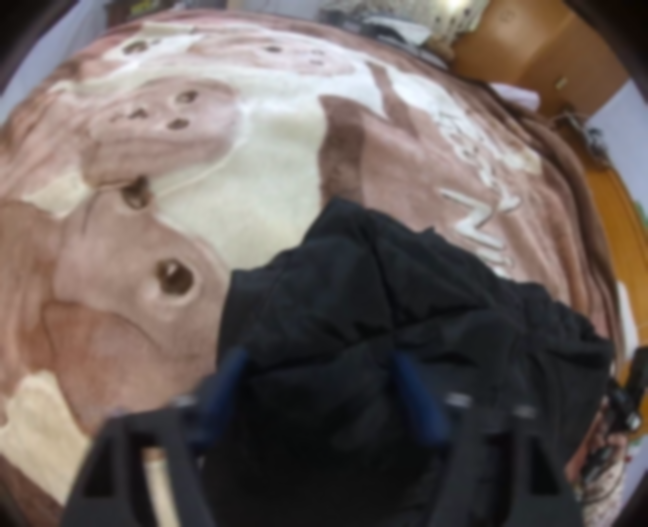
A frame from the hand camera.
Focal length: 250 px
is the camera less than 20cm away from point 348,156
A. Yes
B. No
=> B. No
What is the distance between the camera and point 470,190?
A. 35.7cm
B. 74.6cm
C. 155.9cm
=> A. 35.7cm
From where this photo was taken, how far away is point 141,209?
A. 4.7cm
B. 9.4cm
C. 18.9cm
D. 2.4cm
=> C. 18.9cm
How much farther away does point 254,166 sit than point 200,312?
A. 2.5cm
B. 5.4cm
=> B. 5.4cm
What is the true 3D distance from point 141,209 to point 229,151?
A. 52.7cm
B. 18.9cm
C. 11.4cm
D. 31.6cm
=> C. 11.4cm
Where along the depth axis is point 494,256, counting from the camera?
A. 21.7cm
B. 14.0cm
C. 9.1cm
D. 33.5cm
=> D. 33.5cm
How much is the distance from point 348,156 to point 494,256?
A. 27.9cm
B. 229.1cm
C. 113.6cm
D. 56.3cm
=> A. 27.9cm
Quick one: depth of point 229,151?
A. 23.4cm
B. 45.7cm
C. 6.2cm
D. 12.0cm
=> A. 23.4cm
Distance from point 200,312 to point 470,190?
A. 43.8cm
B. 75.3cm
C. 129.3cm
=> A. 43.8cm
